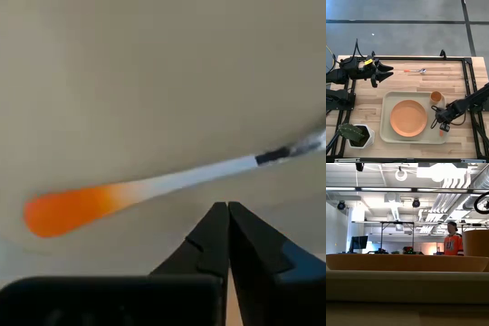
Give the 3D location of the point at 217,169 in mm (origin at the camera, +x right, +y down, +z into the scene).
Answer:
(23, 3, 123)

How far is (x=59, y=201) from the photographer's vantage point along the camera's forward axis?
14.9cm

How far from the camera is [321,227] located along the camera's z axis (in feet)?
0.379

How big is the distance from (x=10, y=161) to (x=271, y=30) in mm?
132

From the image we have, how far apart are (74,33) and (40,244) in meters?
0.108

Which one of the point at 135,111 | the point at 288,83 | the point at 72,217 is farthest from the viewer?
the point at 72,217

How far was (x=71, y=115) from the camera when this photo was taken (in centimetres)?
13.6

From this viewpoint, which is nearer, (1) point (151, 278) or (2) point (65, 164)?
(1) point (151, 278)

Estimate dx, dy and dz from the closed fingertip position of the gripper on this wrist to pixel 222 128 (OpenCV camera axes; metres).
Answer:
(-0.001, -0.033, 0.010)

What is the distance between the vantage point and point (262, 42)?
0.103 meters

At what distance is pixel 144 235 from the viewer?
143 mm

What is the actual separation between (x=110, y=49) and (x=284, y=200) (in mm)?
94

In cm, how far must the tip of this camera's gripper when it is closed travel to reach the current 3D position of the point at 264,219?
2.5

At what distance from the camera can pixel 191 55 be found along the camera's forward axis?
4.40 inches

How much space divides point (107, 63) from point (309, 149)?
3.48 inches

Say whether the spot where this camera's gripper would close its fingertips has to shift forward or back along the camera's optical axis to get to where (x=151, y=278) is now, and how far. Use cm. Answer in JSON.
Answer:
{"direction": "back", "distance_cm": 7.1}

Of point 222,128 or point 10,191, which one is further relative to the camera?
point 10,191

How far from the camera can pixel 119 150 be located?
13.4cm

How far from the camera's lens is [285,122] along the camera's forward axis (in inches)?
4.28

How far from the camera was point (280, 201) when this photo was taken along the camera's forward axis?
0.118 m

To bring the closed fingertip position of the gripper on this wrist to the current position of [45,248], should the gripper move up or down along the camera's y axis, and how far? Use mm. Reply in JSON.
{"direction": "down", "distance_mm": 27}

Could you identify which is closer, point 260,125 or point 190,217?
point 260,125

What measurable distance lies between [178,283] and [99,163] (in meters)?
0.110

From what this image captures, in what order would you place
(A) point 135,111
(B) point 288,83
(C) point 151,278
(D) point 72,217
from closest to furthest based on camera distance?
(C) point 151,278, (B) point 288,83, (A) point 135,111, (D) point 72,217

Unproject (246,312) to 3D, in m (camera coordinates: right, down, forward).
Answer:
(0.023, 0.040, 0.077)

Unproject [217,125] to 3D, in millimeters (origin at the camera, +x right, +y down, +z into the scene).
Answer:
(22, -15, 117)
